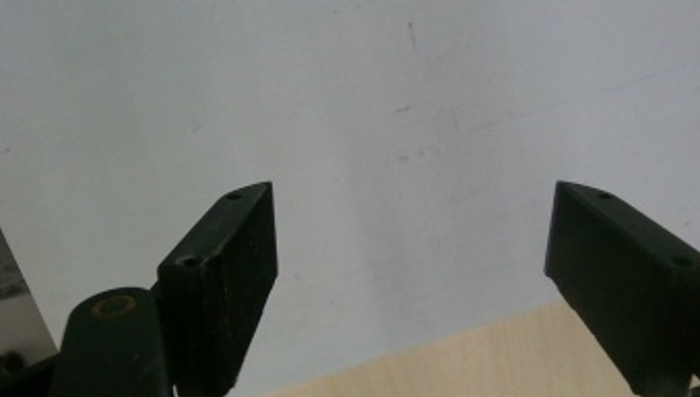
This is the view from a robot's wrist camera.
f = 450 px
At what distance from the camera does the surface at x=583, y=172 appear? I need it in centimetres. about 26.2 cm
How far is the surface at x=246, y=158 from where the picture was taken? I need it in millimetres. about 244 mm
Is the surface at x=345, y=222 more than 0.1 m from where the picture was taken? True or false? true
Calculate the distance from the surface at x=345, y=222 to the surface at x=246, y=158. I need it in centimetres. about 6.5 cm
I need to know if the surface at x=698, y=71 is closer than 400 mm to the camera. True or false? true
